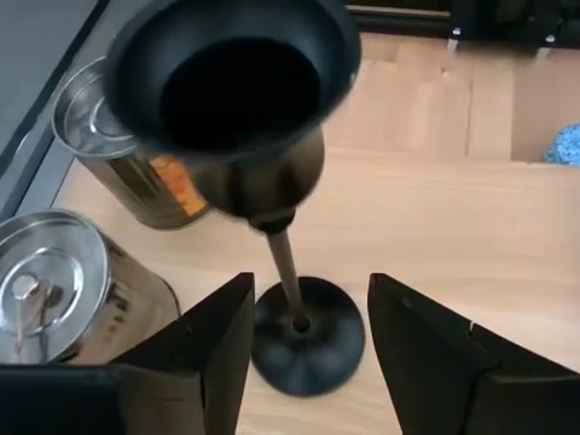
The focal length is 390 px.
1. In this picture, how far from the camera is the point at (193, 404), in centimeters? Round it. Write numbers in words.
Five centimetres
2. How far is the point at (41, 216) to the point at (535, 178), in centimeters? Round it. Write numbers in words.
Thirty-one centimetres
3. Which of these two is further from the camera: the point at (552, 354), the point at (535, 178)?
The point at (535, 178)
4. In this picture, how far from the camera is the point at (555, 243), in centimeters? Round it. Write numbers in words.
Twenty-six centimetres
5. How do the point at (100, 97) and the point at (41, 216) compare, which is closer to the camera?
The point at (41, 216)
